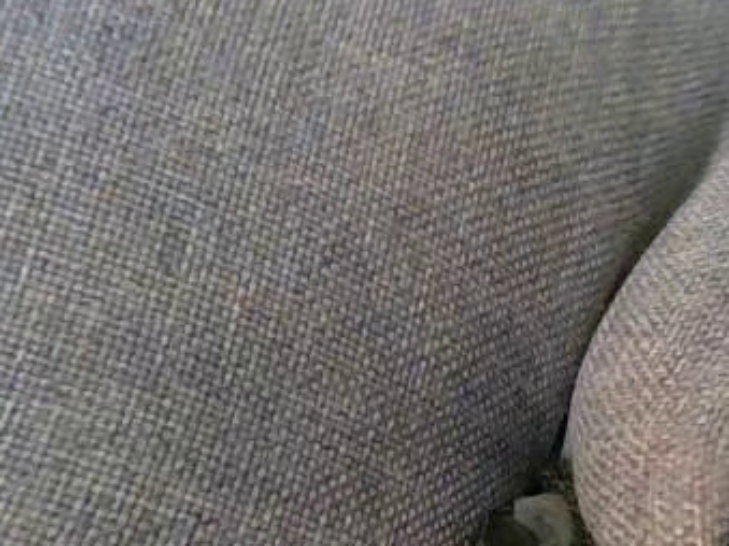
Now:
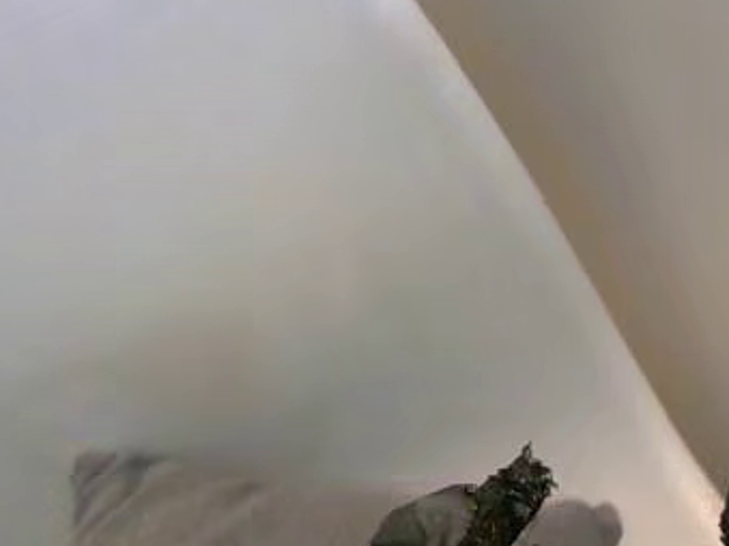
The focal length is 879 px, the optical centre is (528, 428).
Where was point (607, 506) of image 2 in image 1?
out of view
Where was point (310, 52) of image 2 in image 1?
out of view
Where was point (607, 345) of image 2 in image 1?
out of view
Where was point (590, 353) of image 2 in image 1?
out of view
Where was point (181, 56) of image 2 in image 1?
out of view
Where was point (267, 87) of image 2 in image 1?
out of view
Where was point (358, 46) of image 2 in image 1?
out of view
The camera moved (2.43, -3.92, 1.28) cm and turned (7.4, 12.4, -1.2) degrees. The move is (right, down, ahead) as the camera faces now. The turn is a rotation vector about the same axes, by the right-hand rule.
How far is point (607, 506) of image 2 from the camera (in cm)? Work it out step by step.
Same point in image 1: out of view, so can't triangulate
Depth by eye ≈ 47.7 cm
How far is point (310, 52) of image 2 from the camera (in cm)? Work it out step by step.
Same point in image 1: out of view, so can't triangulate
Depth by eye ≈ 37.8 cm
